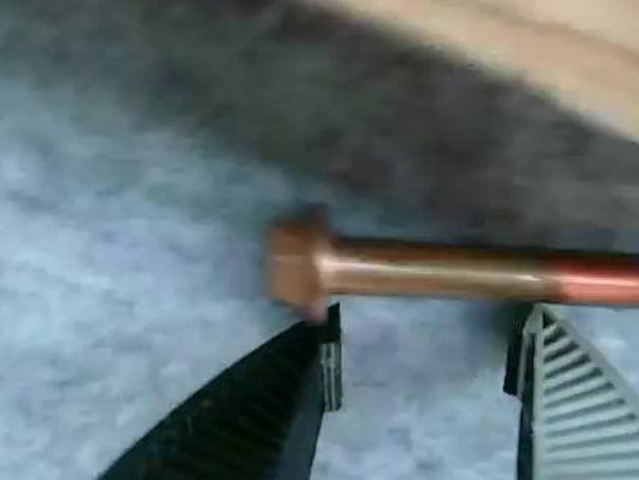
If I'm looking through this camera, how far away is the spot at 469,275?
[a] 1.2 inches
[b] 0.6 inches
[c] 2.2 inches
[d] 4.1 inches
[d] 4.1 inches
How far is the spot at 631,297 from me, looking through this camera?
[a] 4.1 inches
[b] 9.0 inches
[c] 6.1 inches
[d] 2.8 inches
[a] 4.1 inches
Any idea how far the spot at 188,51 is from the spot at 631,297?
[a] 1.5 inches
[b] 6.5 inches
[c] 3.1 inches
[c] 3.1 inches
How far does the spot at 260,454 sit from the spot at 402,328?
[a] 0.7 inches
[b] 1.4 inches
[b] 1.4 inches
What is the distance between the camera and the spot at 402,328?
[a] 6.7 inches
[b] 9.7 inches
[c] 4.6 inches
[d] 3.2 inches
[c] 4.6 inches
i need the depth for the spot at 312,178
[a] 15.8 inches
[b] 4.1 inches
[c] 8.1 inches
[b] 4.1 inches
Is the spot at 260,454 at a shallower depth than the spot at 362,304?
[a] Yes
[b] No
[a] Yes
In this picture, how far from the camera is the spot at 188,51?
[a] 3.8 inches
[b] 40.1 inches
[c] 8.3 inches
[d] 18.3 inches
[a] 3.8 inches
